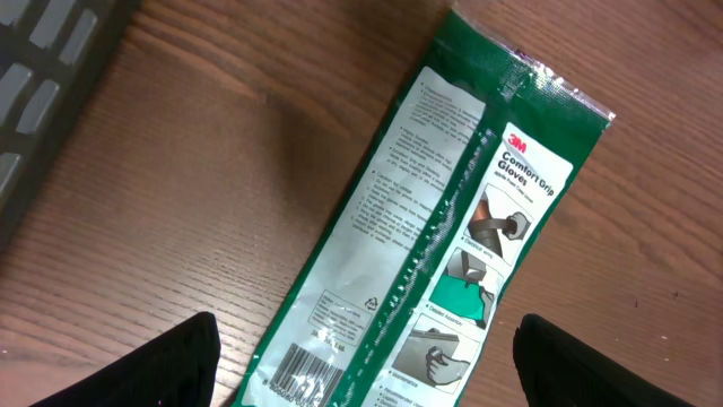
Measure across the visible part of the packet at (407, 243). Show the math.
Actual size ≈ 12.3 cm
Opposite edges: (339, 206), (500, 295)
Size in pixels = sqrt((500 - 339)^2 + (295 - 206)^2) = 184 px
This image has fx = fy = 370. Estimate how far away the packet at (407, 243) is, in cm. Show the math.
Depth = focal length * actual size / size in pixels = 370 * 12.3 / 184 = 24.7 cm
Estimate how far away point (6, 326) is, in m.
0.204
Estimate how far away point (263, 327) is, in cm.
23.1
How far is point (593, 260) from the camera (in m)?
0.278
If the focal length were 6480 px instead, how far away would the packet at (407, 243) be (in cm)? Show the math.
Depth = focal length * actual size / size in pixels = 6480 * 12.3 / 184 = 433.2 cm
